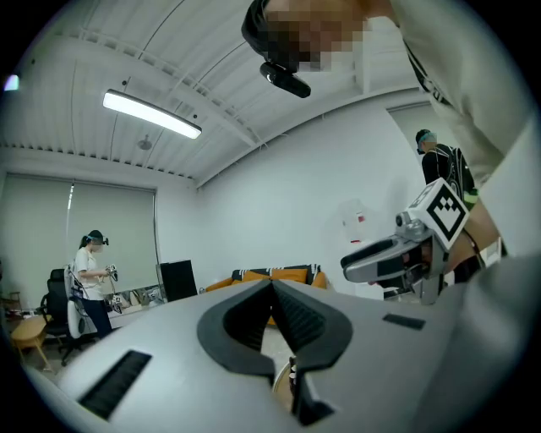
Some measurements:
### From this vantage point, how far off is pixel (182, 252)?
7.9 ft.

### Which is the far one, pixel (383, 161) or pixel (270, 186)?
Pixel (270, 186).

### What's the camera depth reading for pixel (361, 196)?
4.7 ft.

### How far from the camera would you say pixel (341, 212) is?
4.4 ft.

